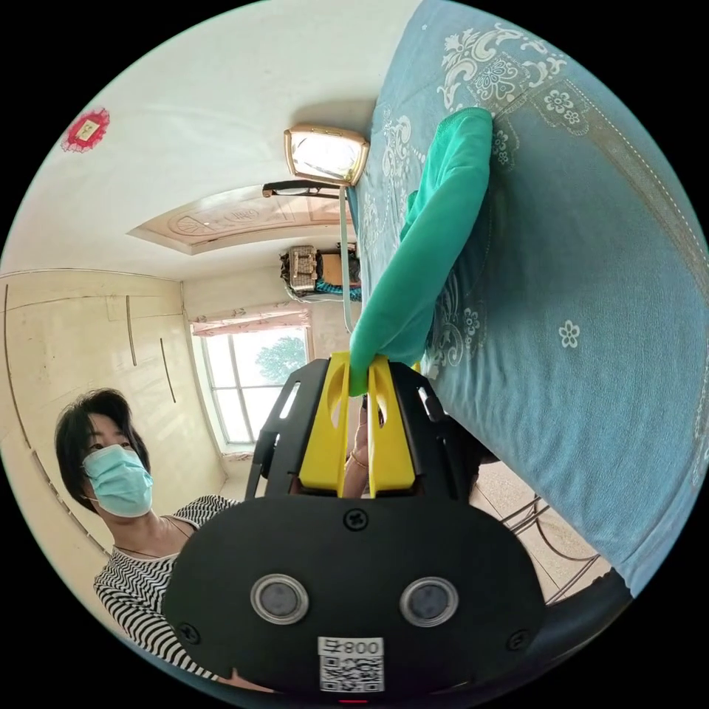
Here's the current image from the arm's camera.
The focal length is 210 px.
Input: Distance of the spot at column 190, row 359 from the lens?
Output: 3.35 meters.
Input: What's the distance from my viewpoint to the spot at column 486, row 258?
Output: 0.23 meters.
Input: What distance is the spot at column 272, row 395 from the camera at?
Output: 3.96 meters.
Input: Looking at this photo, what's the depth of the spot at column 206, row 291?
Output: 3.06 meters.
